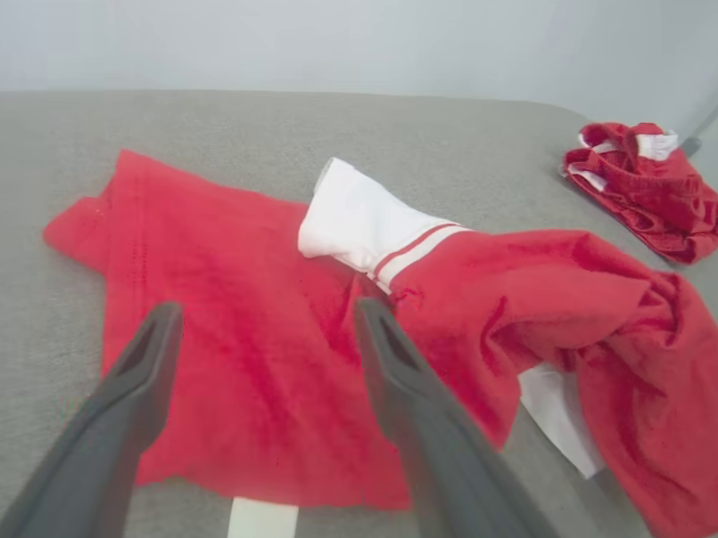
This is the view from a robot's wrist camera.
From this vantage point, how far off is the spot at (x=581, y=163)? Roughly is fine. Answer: 46 centimeters
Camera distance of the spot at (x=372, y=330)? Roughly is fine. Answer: 10 centimeters
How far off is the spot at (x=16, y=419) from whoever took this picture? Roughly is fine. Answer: 15 centimeters
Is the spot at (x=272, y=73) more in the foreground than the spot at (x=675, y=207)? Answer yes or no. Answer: no
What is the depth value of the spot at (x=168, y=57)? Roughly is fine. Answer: 52 centimeters
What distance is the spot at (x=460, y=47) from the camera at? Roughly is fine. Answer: 74 centimeters
